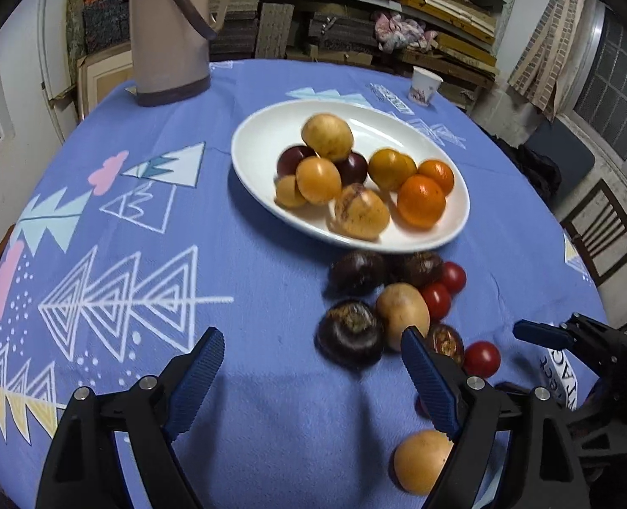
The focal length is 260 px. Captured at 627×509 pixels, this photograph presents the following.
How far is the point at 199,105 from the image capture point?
35.3 cm

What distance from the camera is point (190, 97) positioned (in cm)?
37.6

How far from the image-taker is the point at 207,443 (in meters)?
0.117

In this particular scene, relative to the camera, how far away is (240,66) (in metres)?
0.486

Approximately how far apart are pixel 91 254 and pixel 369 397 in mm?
259

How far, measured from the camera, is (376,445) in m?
0.129

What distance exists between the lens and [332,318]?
16.0 centimetres

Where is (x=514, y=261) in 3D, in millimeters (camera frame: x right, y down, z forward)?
(243, 7, 247)

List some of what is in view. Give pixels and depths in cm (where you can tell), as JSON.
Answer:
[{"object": "paper cup", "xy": [424, 86], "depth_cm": 46.0}, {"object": "tan fruit", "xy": [422, 461], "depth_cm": 10.2}, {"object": "tall beige jug", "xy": [170, 36]}, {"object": "chair", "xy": [599, 234]}, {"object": "white oval plate", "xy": [261, 142], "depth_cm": 26.5}]

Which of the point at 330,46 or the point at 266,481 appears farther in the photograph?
the point at 330,46

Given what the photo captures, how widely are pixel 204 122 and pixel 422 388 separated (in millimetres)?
391

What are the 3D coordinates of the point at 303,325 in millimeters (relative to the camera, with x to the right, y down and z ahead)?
(-7, 48, 174)

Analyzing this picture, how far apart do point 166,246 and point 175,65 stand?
1.186ft

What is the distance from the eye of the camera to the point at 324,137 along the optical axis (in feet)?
0.630

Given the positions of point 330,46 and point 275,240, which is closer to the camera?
point 275,240

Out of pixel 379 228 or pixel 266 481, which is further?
pixel 379 228

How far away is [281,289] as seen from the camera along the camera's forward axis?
7.39 inches

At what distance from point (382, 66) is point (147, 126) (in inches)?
56.17
